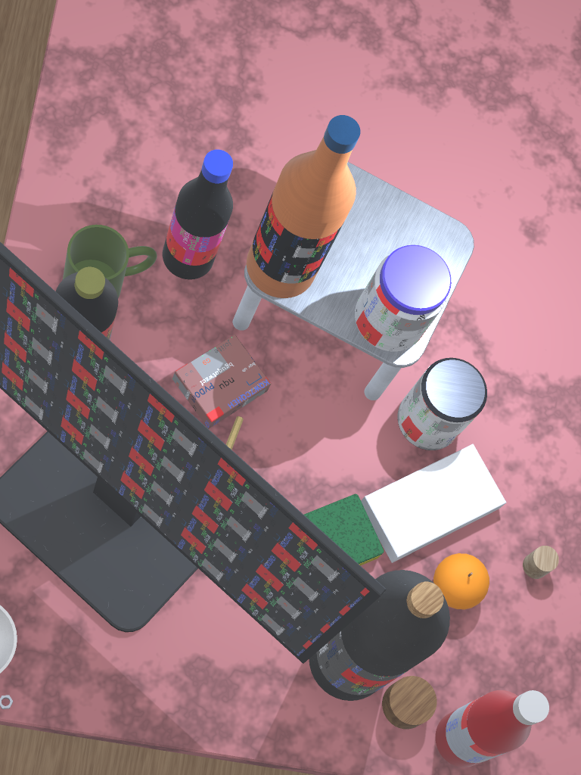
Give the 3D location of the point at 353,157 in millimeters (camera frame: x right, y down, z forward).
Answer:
(76, -276, 1932)

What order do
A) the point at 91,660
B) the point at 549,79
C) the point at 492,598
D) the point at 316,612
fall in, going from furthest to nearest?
the point at 549,79 > the point at 492,598 > the point at 91,660 > the point at 316,612

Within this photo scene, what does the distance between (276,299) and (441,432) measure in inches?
9.31

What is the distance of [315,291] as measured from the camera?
5.626 feet

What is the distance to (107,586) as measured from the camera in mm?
1691

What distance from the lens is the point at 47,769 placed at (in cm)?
228.4

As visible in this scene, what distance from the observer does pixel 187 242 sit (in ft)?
5.743

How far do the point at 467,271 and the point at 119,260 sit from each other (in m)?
0.420

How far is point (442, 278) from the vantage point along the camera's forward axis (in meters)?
1.619

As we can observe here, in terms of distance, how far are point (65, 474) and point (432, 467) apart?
40.4 cm

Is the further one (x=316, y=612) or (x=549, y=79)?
(x=549, y=79)

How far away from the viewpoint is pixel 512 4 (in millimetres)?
2052

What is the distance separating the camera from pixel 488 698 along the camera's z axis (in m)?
1.587

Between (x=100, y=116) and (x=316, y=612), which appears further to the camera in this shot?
(x=100, y=116)

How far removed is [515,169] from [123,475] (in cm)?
69.4

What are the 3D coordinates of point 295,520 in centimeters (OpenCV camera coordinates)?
(0.4, 10.9, 132.4)

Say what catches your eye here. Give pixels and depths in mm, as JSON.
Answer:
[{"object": "bottle", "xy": [305, 213], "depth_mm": 1526}]

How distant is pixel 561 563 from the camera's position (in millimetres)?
1809
